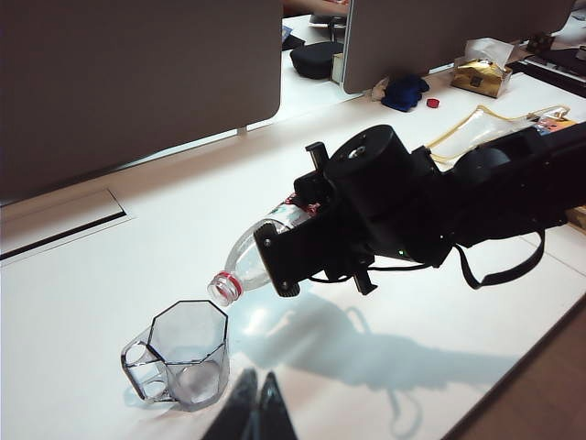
Operator: Find the distance between pixel column 190, row 364 and the camera.
A) 704 mm B) 399 mm C) 1241 mm D) 226 mm
Robot: B
Operator: Would pixel column 318, row 287 be farther from the viewpoint than the bottle at column 245, row 262?
A) Yes B) No
Robot: A
Operator: Looking at this photo, would you say pixel column 15, row 126 is nearer to the camera than pixel column 222, row 71?
A) No B) Yes
Robot: B
Operator: Which of these two is further from the camera: pixel column 395, row 17, pixel column 458, row 273?
A) pixel column 395, row 17 B) pixel column 458, row 273
Robot: A
